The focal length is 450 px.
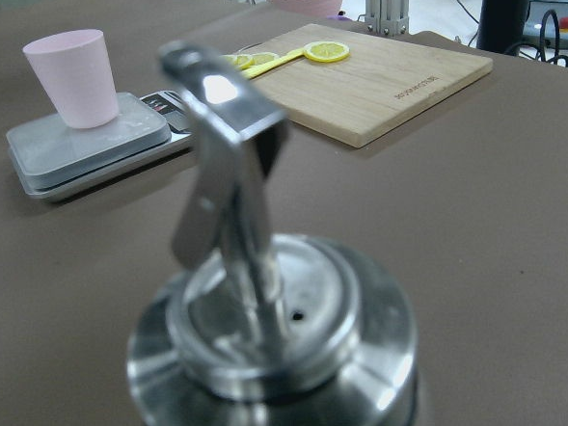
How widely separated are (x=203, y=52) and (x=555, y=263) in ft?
1.024

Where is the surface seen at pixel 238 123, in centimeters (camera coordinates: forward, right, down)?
(5.4, -0.6, -1.1)

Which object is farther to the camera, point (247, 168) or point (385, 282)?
point (385, 282)

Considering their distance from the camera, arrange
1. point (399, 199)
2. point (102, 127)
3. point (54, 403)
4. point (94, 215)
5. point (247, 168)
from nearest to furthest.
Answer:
point (247, 168) → point (54, 403) → point (399, 199) → point (94, 215) → point (102, 127)

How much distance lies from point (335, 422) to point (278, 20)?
0.891 m

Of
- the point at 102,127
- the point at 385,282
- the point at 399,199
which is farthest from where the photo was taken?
the point at 102,127

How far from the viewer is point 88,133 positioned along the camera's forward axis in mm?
460

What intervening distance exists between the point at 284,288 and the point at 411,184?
334mm

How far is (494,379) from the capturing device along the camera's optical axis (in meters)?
0.239

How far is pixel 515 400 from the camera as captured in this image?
229mm

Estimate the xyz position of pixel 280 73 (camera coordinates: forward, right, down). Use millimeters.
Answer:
(590, -5, -184)

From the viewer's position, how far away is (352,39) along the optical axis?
2.183ft

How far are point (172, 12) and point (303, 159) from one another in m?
0.770

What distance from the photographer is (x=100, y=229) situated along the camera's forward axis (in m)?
0.390

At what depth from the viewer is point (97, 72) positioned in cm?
43.9

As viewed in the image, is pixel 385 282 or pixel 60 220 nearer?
pixel 385 282

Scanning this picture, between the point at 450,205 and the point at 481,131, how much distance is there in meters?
0.130

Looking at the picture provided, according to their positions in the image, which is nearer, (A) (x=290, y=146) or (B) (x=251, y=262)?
(B) (x=251, y=262)

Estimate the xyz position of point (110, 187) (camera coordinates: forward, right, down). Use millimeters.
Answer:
(445, -173, -25)

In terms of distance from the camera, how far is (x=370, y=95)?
0.502 meters

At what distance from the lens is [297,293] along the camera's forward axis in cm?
7.4

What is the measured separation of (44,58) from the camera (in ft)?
1.345

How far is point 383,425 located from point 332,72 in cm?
54.9
